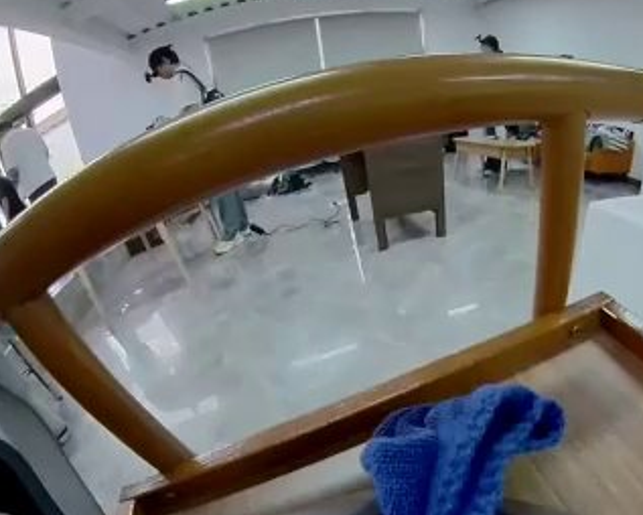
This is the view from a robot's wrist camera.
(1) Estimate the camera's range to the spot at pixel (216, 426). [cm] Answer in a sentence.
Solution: From the viewpoint of this photo, the spot at pixel (216, 426) is 101.3 centimeters away.
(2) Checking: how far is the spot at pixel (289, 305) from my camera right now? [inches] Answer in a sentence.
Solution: The spot at pixel (289, 305) appears at a camera distance of 63.3 inches.
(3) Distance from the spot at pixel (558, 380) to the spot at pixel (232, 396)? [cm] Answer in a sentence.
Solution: The spot at pixel (558, 380) lies at a distance from the spot at pixel (232, 396) of about 120.5 centimeters.
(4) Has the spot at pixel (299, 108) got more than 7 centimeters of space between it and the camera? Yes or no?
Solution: Yes.
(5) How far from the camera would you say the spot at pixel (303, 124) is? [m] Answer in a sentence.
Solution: In camera coordinates, the spot at pixel (303, 124) has a depth of 0.102 meters.
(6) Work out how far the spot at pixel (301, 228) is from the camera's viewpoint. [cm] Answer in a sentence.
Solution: The spot at pixel (301, 228) appears at a camera distance of 270.2 centimeters.
